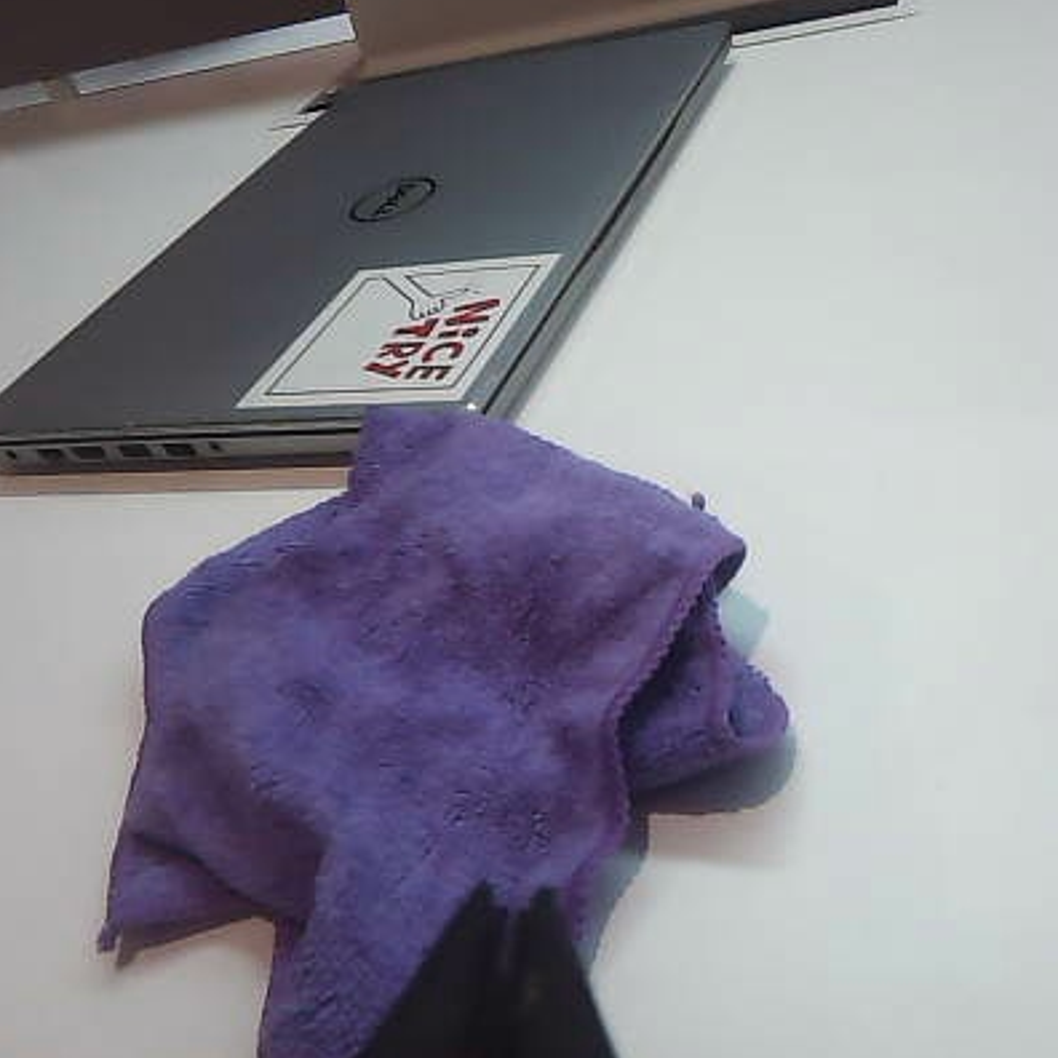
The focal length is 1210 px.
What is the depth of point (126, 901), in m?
0.27
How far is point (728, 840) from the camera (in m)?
0.25
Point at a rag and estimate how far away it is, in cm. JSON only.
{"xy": [431, 685], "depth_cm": 27.8}
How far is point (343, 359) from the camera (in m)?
0.43
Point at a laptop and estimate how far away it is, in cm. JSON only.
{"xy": [378, 260], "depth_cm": 48.9}
